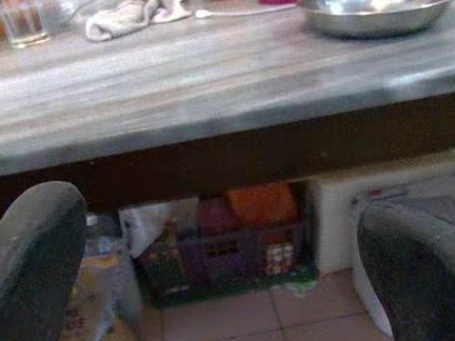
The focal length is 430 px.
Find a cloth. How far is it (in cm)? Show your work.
Pixel: (138, 12)
Edge pixels: (86, 29), (182, 0)
Size in the image = √((182 - 86)² + (29 - 0)²) = 100 px
Actual size ≈ 13.7 cm
Depth = focal length × actual size / size in the image = 430 × 13.7 / 100 = 58.9 cm
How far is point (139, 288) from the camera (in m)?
1.024
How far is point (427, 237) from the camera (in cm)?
7.7
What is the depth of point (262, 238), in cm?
97.7
